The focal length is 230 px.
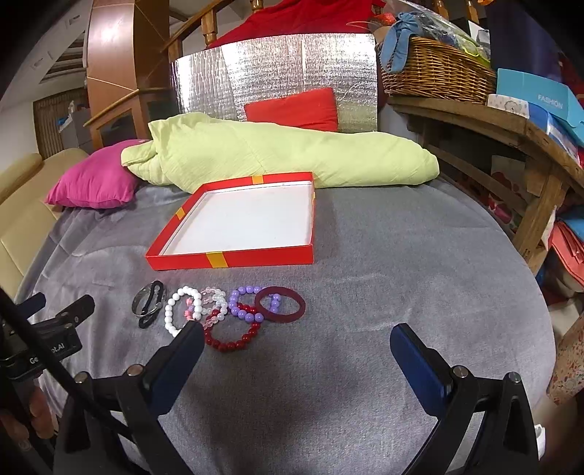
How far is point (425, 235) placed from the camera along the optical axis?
1.064ft

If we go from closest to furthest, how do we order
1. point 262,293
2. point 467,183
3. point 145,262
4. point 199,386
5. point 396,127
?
point 199,386, point 262,293, point 145,262, point 467,183, point 396,127

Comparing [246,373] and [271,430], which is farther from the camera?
[246,373]

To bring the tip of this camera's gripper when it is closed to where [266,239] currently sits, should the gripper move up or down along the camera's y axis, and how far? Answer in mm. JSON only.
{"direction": "up", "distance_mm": 64}

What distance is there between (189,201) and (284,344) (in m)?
0.375

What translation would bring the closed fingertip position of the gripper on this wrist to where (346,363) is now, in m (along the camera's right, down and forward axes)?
(0.045, 0.060, 0.055)

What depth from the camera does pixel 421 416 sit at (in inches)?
5.28

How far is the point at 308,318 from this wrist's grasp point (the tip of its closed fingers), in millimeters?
100

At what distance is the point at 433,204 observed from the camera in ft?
1.320

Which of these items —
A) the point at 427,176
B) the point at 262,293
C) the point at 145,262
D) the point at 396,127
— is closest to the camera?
the point at 262,293

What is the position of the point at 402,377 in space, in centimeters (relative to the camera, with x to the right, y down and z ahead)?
(9.6, 10.8, 16.6)

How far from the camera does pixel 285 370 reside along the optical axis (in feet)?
0.607

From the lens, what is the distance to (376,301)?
0.232m

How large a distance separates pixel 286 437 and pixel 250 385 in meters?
0.059

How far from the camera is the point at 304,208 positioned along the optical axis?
1.292ft

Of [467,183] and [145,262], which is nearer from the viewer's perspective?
[145,262]

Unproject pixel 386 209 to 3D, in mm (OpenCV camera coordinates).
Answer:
(171, -91, 391)

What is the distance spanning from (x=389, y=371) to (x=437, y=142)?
112.7cm

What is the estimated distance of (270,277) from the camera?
275 mm

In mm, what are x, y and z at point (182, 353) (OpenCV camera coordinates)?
(-48, 40, 80)

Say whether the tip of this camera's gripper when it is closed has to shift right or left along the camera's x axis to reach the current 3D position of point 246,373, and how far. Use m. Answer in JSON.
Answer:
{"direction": "left", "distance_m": 0.047}

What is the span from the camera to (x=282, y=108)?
824 millimetres

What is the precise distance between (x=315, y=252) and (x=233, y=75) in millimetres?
1012

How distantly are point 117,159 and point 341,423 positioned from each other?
83.8 centimetres

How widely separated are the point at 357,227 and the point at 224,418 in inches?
12.38

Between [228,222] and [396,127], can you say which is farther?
[396,127]

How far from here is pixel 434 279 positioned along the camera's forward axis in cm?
24.9
